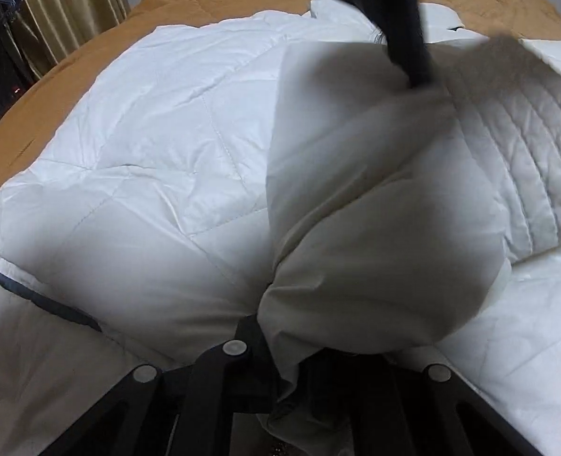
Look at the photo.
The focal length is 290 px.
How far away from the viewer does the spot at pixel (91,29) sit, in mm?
1073
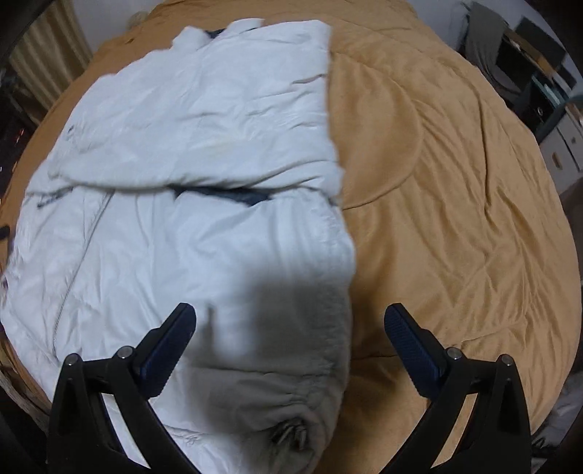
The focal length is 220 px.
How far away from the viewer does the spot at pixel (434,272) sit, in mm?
177
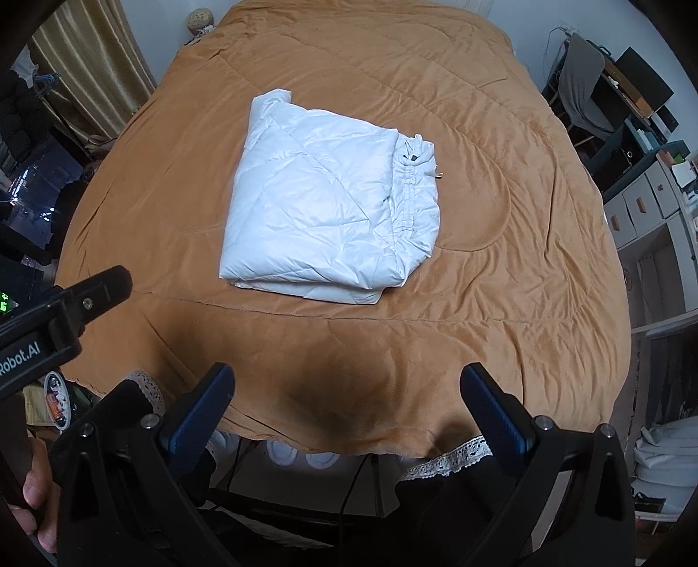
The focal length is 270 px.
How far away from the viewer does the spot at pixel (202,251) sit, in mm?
422
